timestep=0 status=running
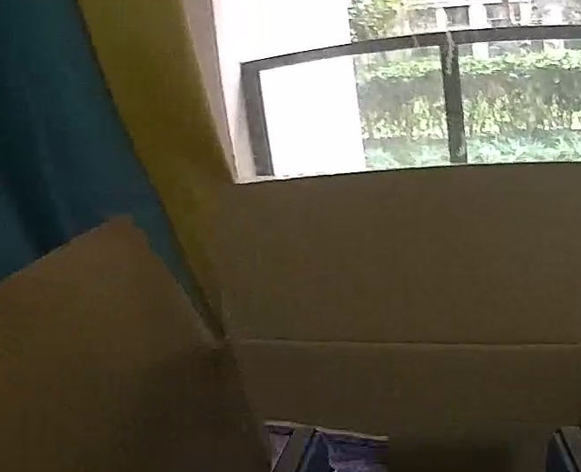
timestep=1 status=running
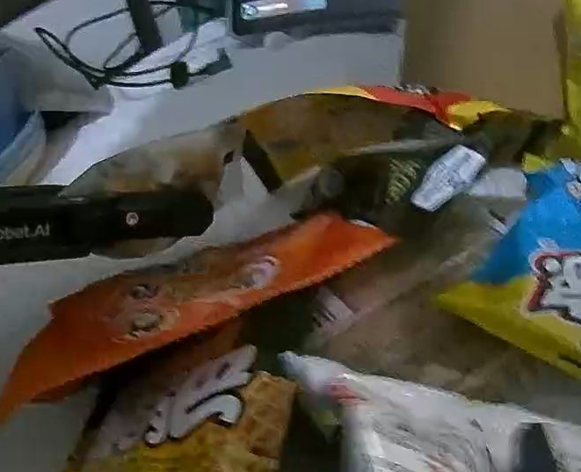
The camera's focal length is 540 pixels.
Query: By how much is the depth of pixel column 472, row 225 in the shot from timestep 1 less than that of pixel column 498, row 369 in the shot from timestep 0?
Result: 12.0 cm
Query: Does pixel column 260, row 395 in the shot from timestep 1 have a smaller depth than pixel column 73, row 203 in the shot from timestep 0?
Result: yep
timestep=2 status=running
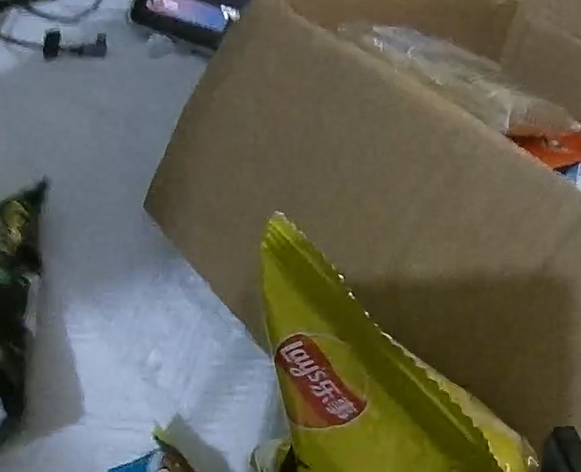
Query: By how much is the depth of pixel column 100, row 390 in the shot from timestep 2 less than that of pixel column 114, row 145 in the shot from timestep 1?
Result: 23.0 cm
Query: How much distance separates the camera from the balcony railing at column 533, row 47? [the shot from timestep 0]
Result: 153.8 cm
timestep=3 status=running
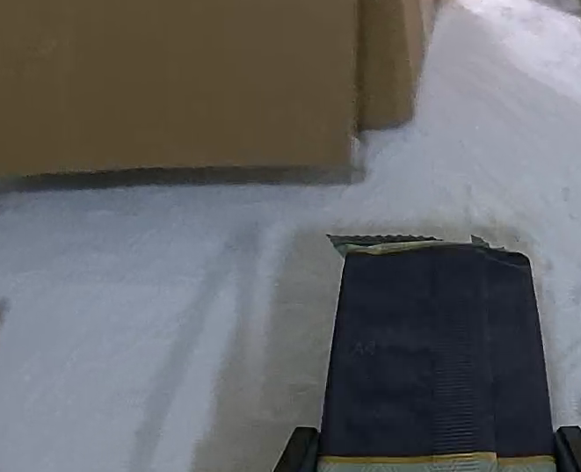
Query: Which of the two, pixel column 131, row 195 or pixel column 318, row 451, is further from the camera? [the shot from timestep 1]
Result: pixel column 131, row 195
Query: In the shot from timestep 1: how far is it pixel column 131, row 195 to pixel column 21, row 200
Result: 5.2 cm
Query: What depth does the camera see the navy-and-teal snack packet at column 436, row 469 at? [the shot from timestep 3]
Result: 9.6 cm
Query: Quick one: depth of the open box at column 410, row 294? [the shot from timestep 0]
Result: 33.5 cm
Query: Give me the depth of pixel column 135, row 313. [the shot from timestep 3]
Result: 21.1 cm
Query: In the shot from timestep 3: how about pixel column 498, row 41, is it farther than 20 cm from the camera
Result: yep
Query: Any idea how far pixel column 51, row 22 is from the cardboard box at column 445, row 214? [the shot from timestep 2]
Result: 49.3 cm
